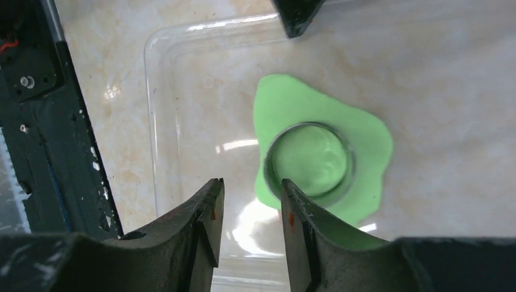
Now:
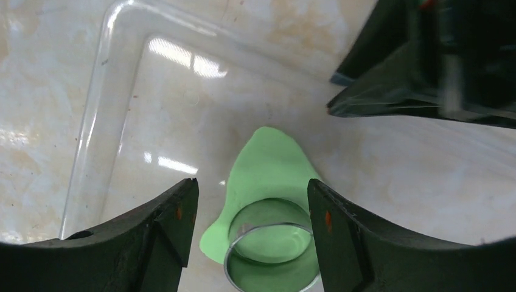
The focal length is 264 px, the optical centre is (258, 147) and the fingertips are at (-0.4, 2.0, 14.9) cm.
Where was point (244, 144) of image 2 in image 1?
[254, 99]
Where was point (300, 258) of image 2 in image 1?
[340, 184]
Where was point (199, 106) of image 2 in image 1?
[215, 88]
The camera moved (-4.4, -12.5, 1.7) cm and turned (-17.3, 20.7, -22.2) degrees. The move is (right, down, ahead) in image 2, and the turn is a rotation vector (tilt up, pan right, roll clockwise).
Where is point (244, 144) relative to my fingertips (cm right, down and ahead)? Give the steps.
Match in image 1: (254, 99)
Lens distortion: small
Without the rotation = (254, 99) rotated by (17.3, -20.7, 22.2) degrees = (189, -14)
Parallax in y = -14 - 144 = -158 px
Pixels from centre = -14 - 147 = -161 px
Depth = (focal length × move down - pixels from centre × move ahead) / parallax = (264 × (-12.5) - (-161) × 1.7) / (-158) = (-3300 - (-273.7)) / (-158) = -3026.3 / (-158) = 19.2 cm
Right of the camera = (x - centre x) × depth / focal length = (244 - 258) × 19.2 / 264 = -1.0 cm
Down from the camera = (y - centre y) × depth / focal length = (144 - 147) × 19.2 / 264 = -0.2 cm
From the fingertips = (right, down, depth) - fingertips = (-1.0, -0.2, 19.2) - (-0.4, 2.0, 14.9) = (-0.6, -2.2, 4.3) cm
Would closing now pinch that exact spot? no
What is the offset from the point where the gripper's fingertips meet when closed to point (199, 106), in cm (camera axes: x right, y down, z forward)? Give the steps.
Match in image 1: (215, 88)
Lens distortion: small
Without the rotation = (215, 88) rotated by (17.3, -20.7, 22.2) degrees = (146, -56)
Parallax in y = -56 - 106 = -162 px
Pixels from centre = -56 - 147 = -203 px
Depth = (focal length × move down - pixels from centre × move ahead) / parallax = (264 × (-12.5) - (-203) × 1.7) / (-162) = (-3300 - (-345.1)) / (-162) = -2954.9 / (-162) = 18.2 cm
Right of the camera = (x - centre x) × depth / focal length = (199 - 258) × 18.2 / 264 = -4.1 cm
Down from the camera = (y - centre y) × depth / focal length = (106 - 147) × 18.2 / 264 = -2.8 cm
From the fingertips = (right, down, depth) - fingertips = (-4.1, -2.8, 18.2) - (-0.4, 2.0, 14.9) = (-3.7, -4.8, 3.3) cm
Would closing now pinch that exact spot? no
